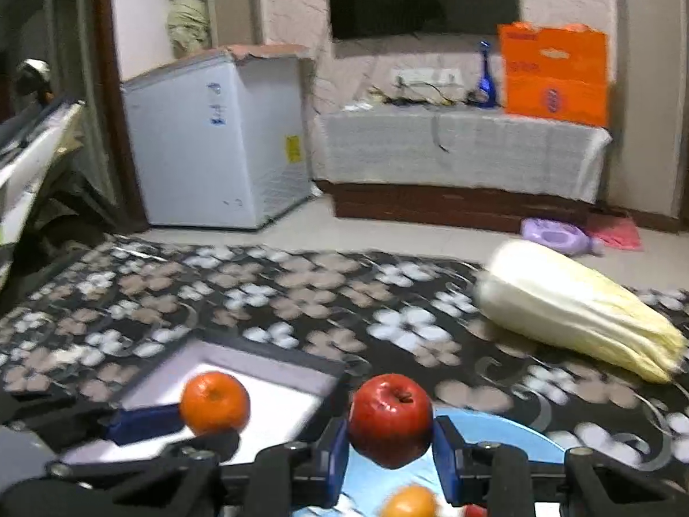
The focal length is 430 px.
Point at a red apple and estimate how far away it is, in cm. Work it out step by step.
Position in the image: (392, 411)
Edge pixels: (386, 467), (394, 374)
Span in the image = √((394 - 386)² + (467 - 374)²) = 93 px
Real span ≈ 3.1 cm
Depth = focal length × real span / span in the image = 430 × 3.1 / 93 = 14.3 cm
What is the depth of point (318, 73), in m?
2.010
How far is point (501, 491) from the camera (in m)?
0.077
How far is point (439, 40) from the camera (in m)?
1.729
